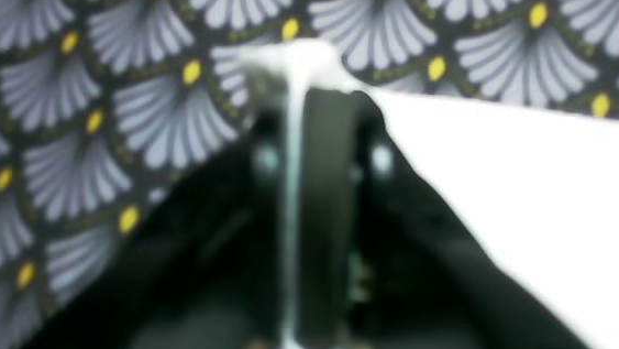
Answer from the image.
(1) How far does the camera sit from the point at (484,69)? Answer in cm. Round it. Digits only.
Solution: 15
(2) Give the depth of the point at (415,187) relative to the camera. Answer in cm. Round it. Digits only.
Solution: 9
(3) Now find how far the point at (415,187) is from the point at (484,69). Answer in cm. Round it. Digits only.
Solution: 7
